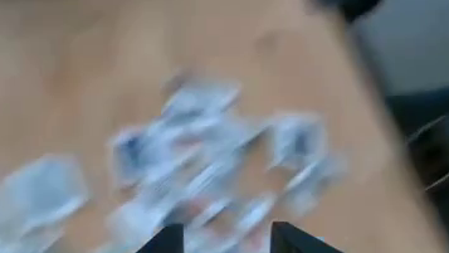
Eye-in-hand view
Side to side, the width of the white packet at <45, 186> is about 5.2 centimeters.
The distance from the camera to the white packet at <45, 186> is 29.9 centimeters.
